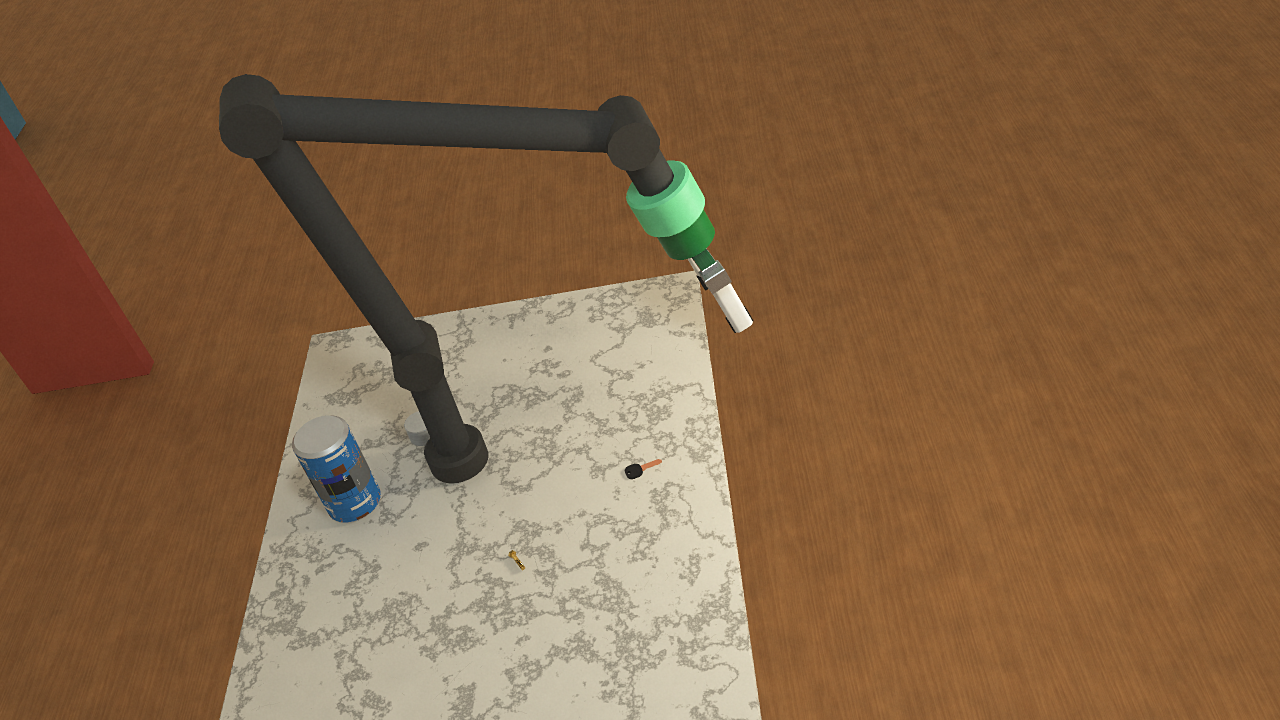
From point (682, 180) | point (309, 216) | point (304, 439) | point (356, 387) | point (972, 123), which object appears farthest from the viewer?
point (972, 123)

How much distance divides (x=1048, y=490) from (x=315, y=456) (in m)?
1.430

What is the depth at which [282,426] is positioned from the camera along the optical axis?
2.664 meters

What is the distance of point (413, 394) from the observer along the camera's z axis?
130.9 cm

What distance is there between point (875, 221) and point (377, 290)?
1.863 metres

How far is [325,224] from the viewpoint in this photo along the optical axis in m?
1.133

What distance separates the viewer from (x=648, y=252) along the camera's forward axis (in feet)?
9.525

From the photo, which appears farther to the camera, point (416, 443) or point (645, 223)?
point (416, 443)

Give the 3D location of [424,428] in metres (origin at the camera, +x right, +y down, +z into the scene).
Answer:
(-0.265, 0.084, 1.428)

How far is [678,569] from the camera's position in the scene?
123.7 centimetres

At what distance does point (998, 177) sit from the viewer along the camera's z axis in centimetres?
287.9

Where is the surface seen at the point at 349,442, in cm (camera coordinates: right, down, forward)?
(-32.8, 9.3, 130.9)

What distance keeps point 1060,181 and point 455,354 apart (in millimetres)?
1846

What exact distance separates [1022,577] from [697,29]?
2262mm

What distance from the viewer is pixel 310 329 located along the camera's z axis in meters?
2.913

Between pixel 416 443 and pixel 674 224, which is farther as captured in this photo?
pixel 416 443

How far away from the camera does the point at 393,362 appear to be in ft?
4.145
